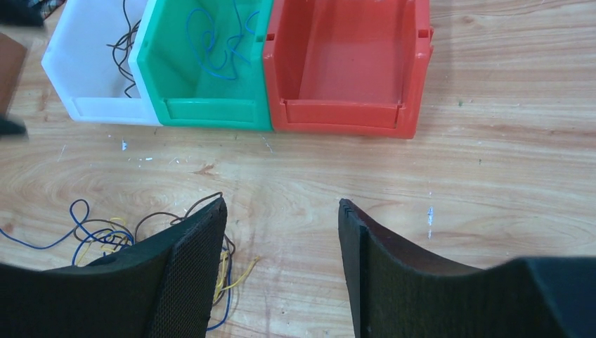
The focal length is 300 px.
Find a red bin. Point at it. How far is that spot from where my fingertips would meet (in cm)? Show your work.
Where the fingertips would meet: pixel (283, 207), depth ≈ 14.9 cm
Red bin: pixel (348, 49), depth ≈ 30.6 cm
Ahead = object depth - fingertip depth = 30.6 - 14.9 = 15.7 cm
Right of the fingertips ≈ 6.0 cm
Down from the fingertips ≈ -13.9 cm
Straight-line distance = √(ahead² + right² + down²) = √(15.7² + 6.0² + (-13.9)²) = 21.8 cm
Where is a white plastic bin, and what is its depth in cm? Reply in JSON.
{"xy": [88, 80], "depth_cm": 34.1}
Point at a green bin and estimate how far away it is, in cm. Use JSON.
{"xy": [195, 86], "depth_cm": 33.7}
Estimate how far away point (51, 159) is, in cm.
37.2
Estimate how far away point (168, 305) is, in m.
0.078
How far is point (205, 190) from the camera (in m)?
0.304
